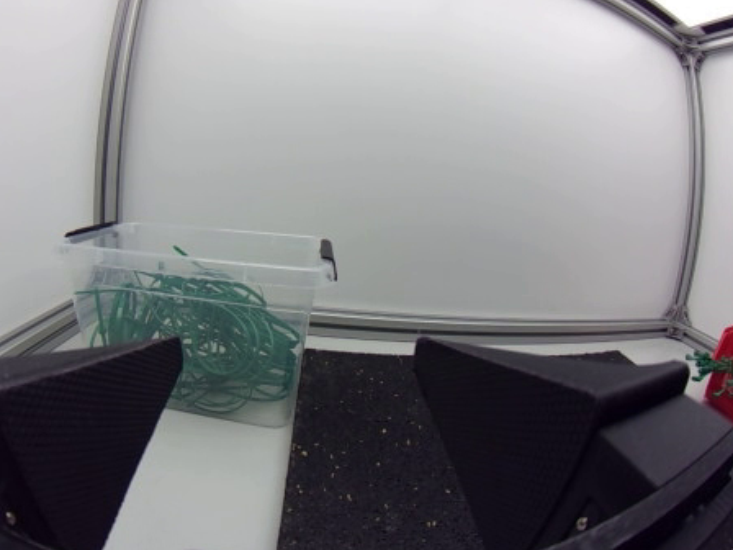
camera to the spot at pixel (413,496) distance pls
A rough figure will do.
About 27 cm from the camera.
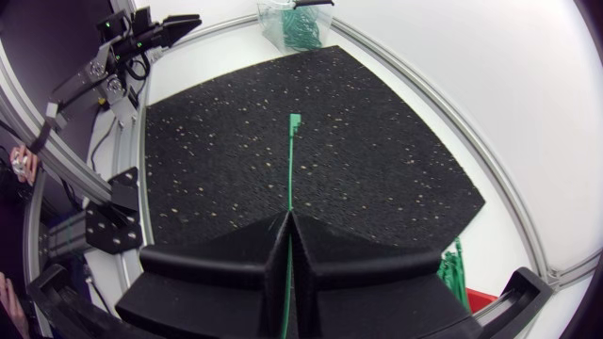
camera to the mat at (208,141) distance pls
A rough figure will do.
About 39 cm from the camera.
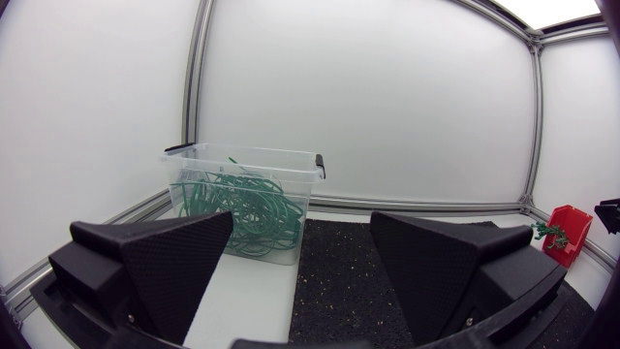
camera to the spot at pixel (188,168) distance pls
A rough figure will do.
About 32 cm from the camera.
